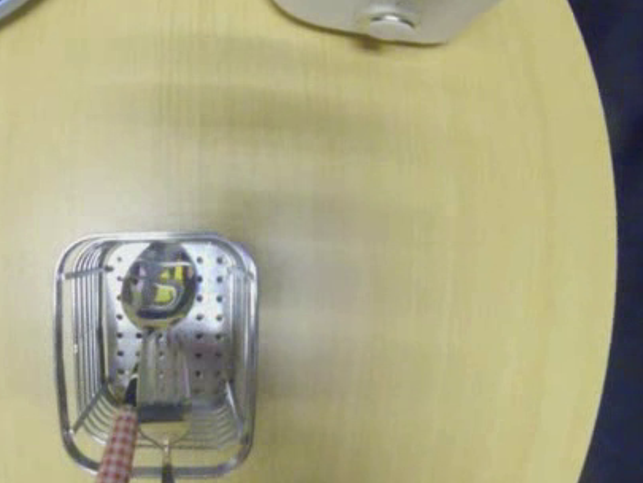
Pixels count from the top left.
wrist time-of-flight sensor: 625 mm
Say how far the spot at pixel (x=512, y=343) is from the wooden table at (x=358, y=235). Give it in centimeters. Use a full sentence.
The distance from the spot at pixel (x=512, y=343) to the wooden table at (x=358, y=235) is 13.3 cm.
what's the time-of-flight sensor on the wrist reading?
625 mm
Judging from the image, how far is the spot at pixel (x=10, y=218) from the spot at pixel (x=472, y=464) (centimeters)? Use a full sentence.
A string stretched from the spot at pixel (x=10, y=218) to the spot at pixel (x=472, y=464) would measure 34.9 cm.
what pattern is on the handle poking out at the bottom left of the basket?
it has a red and white checked pattern.
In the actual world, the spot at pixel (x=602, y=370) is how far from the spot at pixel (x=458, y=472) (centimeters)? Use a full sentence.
Going straight from the spot at pixel (x=602, y=370) to the spot at pixel (x=458, y=472) covers 14.7 cm.
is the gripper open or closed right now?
i can't tell, because the gripper's fingers aren't clearly visible in the photo.
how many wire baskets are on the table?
there is one wire basket.
